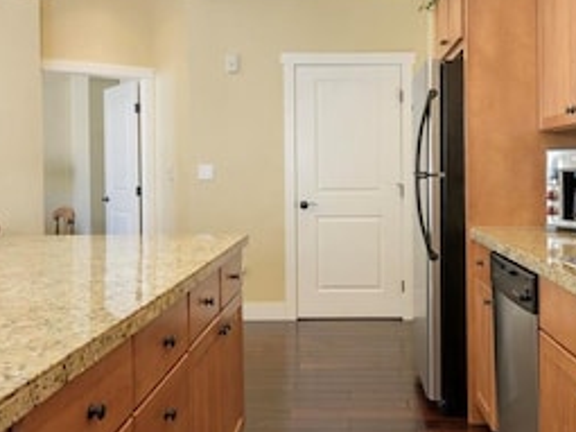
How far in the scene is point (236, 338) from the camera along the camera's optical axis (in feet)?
8.08

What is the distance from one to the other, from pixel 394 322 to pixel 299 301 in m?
0.76

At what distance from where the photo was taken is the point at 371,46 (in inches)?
194

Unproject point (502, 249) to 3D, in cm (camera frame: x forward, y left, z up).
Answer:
(220, -77, -12)

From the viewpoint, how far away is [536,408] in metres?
1.93

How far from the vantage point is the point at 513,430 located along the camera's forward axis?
219 centimetres

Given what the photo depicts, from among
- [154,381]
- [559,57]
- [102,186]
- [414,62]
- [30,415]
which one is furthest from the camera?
[102,186]

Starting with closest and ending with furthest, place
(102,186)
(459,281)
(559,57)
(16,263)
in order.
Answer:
(16,263), (559,57), (459,281), (102,186)

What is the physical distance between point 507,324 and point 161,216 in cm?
367

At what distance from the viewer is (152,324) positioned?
4.66 ft

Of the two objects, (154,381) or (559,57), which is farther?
(559,57)

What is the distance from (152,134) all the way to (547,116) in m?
3.57

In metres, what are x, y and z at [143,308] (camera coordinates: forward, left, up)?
(1.29, 0.27, -0.18)

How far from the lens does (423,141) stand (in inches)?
121

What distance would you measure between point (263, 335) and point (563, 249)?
290 cm

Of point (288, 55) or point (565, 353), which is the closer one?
point (565, 353)

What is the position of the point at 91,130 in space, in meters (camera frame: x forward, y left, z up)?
(7.02, 2.04, 0.92)

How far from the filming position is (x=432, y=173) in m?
3.02

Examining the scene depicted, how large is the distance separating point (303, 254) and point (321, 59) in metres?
1.53

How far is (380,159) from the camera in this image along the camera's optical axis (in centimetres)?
497

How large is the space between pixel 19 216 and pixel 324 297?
2.31 m

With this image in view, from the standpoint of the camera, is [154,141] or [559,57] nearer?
[559,57]

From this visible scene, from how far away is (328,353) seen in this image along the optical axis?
408 cm
